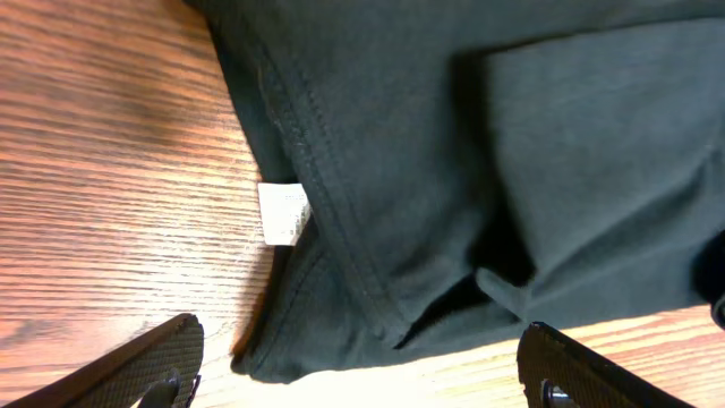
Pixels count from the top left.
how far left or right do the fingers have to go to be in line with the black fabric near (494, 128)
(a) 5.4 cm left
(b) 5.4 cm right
b
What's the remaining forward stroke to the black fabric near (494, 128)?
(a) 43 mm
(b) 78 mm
b
